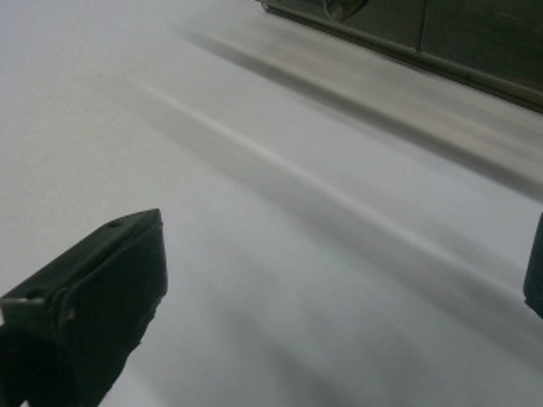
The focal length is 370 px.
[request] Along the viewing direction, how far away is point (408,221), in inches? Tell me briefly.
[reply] The depth of point (408,221) is 6.0 inches.
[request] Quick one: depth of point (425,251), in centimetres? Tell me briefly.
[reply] The camera sees point (425,251) at a depth of 14.3 centimetres.
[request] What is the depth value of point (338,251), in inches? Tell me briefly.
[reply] Measured from the camera, point (338,251) is 5.9 inches away.
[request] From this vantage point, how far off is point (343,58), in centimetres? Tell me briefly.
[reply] The distance from the camera to point (343,58) is 22.1 centimetres.
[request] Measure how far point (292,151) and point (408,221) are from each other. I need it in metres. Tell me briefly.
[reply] From point (292,151) to point (408,221) it is 0.066 metres.
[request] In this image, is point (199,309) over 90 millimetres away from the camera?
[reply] Yes
